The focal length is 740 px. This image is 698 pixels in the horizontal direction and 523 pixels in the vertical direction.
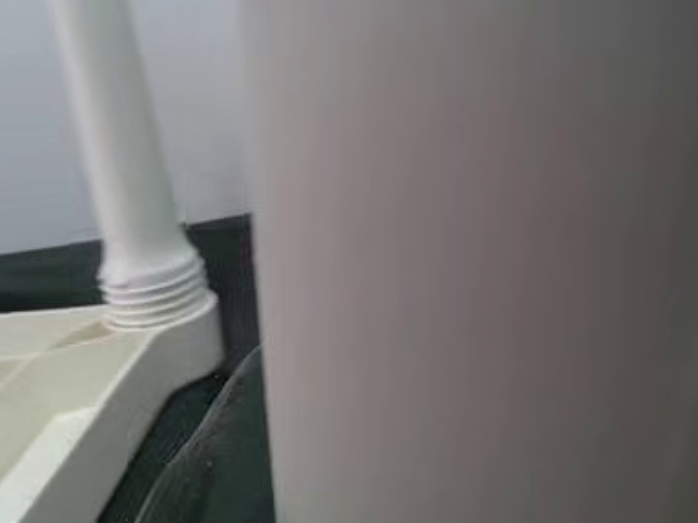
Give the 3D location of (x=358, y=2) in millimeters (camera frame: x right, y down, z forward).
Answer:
(1, -17, 50)

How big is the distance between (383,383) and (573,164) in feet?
0.076

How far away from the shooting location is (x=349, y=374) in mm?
61

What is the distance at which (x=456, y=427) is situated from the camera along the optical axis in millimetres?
60

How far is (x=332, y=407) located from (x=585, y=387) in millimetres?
21

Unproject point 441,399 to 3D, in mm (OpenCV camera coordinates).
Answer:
(8, 11, 60)

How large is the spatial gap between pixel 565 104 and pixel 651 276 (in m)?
0.014

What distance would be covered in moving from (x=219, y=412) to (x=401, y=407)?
23 mm

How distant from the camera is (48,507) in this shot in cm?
25.4

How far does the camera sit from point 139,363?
1.047 ft

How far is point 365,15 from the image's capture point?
0.050m

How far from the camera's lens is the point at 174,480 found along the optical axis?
6.9 centimetres

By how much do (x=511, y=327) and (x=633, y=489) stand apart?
1.8cm

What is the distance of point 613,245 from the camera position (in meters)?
0.052

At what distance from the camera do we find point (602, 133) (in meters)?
0.050

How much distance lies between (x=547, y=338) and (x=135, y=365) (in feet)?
0.932

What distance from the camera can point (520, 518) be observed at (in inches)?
2.47

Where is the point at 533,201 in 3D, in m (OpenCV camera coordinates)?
(0.013, -0.004, 0.052)
